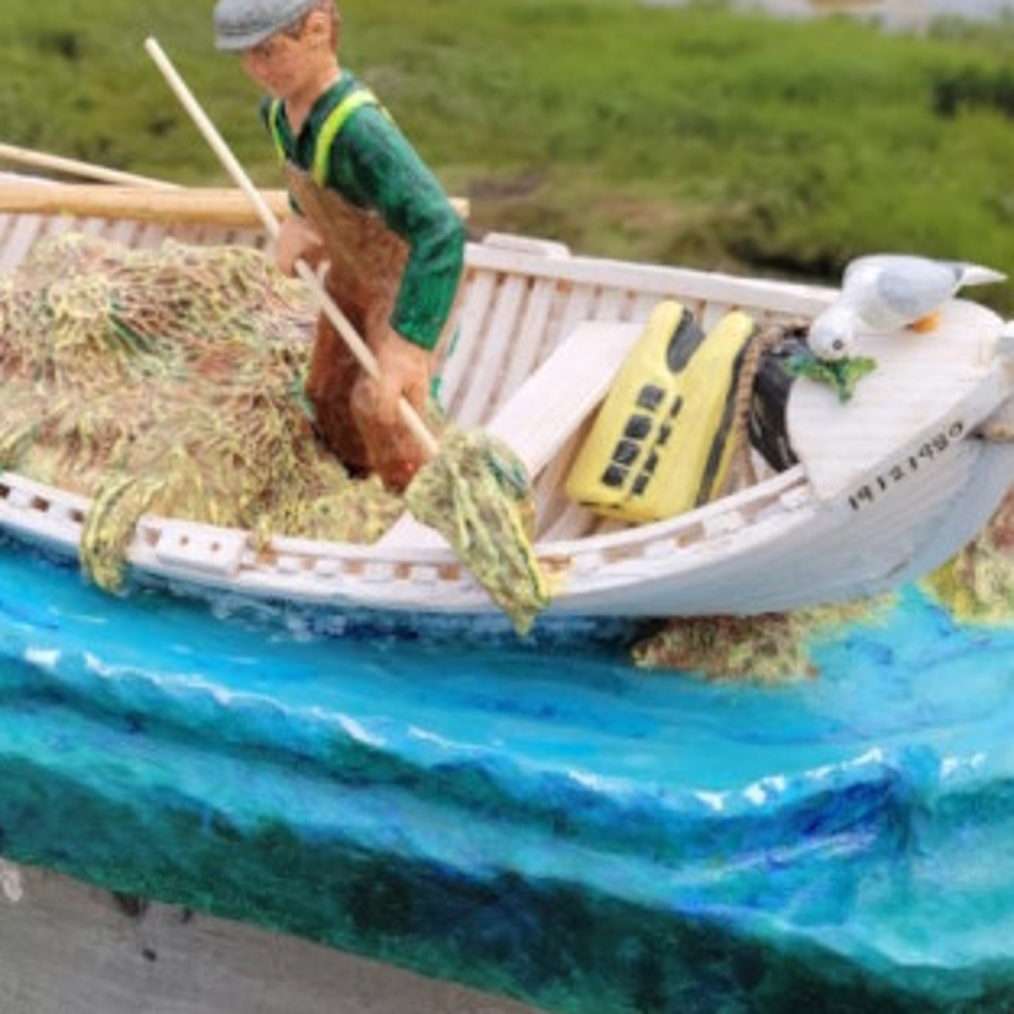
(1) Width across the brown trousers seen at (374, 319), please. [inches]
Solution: 1.6 inches.
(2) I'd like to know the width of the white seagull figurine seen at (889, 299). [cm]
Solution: 2.0 centimetres.
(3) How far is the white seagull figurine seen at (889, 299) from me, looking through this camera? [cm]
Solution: 78.0 centimetres.
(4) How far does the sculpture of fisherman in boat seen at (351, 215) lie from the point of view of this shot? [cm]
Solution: 86.0 centimetres.
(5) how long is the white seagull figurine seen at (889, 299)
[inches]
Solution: 2.2 inches.
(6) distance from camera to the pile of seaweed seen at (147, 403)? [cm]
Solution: 91.0 centimetres.
